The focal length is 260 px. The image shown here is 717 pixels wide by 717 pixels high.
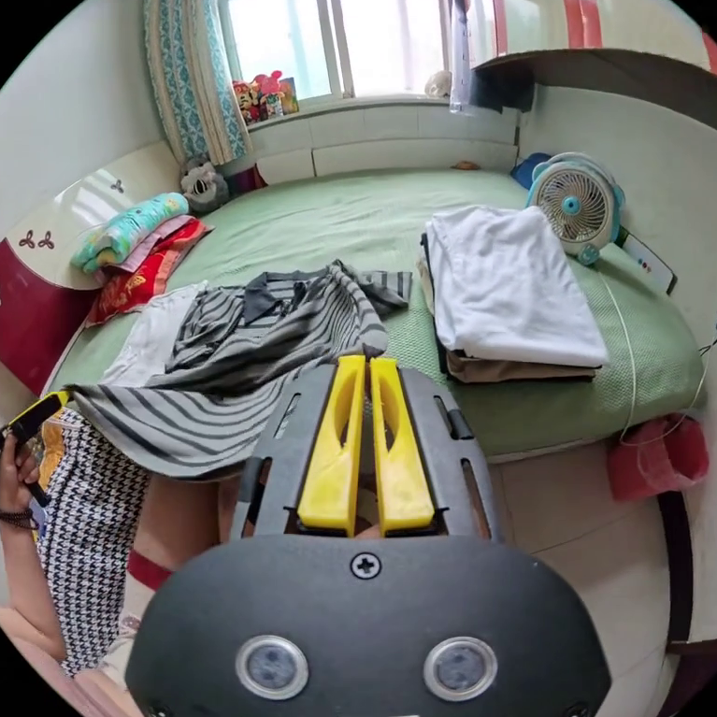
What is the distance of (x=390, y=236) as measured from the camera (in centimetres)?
79.3

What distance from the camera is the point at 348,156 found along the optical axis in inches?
58.40

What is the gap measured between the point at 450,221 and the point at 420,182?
992 mm

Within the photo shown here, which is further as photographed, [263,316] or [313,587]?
[263,316]

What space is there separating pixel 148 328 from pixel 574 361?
1.10 m

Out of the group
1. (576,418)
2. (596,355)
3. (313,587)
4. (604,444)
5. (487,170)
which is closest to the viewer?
(313,587)

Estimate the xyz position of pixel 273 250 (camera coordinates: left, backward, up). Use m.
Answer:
(0.302, -0.856, 0.376)

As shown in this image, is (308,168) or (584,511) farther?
(308,168)

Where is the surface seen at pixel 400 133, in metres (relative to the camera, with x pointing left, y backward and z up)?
(-0.250, -1.348, 1.494)

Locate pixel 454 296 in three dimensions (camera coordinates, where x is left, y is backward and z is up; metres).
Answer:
(-0.152, -0.391, 0.099)

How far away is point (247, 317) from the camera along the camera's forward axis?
63.1 cm

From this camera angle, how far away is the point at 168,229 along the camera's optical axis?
0.99 meters

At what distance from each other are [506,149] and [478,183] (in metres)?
0.66

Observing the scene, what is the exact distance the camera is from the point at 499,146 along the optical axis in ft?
4.31

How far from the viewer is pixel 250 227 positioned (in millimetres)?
1095

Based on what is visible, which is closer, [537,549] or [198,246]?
[537,549]

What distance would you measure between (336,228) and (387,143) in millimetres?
1114

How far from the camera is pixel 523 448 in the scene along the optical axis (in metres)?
0.43

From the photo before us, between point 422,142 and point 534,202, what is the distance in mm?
1227

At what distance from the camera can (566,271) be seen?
408 mm

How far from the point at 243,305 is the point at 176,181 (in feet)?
5.23

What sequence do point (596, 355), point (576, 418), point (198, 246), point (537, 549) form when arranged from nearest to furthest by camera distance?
1. point (596, 355)
2. point (576, 418)
3. point (537, 549)
4. point (198, 246)

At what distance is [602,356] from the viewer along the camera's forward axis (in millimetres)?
314
